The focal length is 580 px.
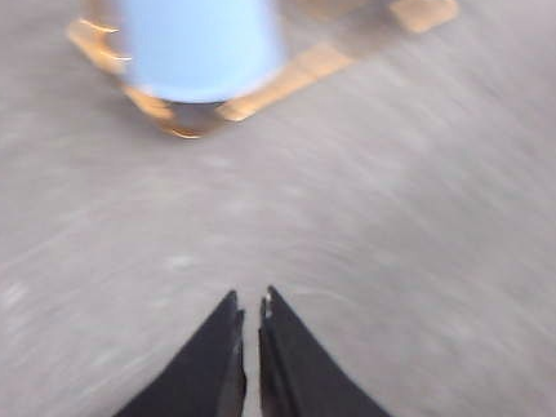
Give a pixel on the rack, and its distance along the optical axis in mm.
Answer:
(280,89), 366 mm

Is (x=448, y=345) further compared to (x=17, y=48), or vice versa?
(x=17, y=48)

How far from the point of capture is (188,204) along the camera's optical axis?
0.310m

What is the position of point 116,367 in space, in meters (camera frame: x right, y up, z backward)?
(-0.069, -0.068, -0.254)

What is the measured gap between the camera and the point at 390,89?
14.49 inches

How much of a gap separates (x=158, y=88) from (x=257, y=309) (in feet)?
0.656

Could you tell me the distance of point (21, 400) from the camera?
24.4 cm

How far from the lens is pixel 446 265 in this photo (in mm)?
289

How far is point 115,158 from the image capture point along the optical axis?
32.9cm

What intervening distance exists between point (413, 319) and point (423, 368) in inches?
0.90

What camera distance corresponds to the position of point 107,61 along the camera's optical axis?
1.251ft

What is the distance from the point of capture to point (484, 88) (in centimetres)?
37.0

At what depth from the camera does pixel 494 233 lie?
301 mm

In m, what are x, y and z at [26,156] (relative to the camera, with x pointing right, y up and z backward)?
(-0.144, 0.029, -0.329)

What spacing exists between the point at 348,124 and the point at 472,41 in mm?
120

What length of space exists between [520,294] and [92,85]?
0.898ft

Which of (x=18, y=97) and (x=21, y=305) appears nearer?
(x=21, y=305)

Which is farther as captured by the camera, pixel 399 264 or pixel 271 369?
pixel 399 264
